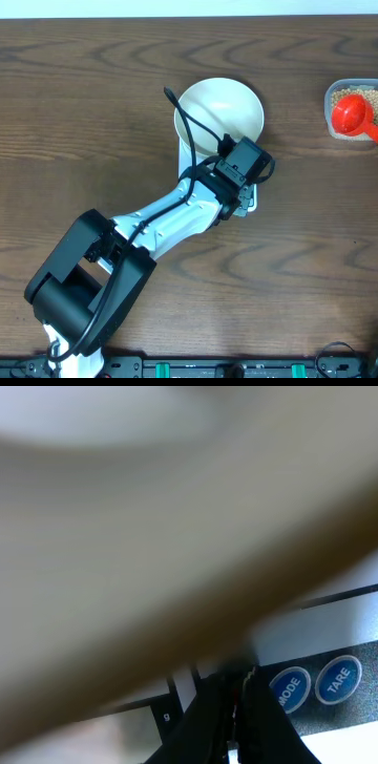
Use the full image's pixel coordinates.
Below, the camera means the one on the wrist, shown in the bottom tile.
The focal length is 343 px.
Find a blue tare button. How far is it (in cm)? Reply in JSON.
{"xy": [337, 678], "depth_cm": 9.3}
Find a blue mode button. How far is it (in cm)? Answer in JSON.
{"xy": [289, 688], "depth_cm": 9.4}
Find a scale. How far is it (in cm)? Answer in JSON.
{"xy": [359, 613], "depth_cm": 9.0}
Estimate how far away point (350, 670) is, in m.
0.093
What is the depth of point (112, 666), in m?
0.103
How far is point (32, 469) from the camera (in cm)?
10.3
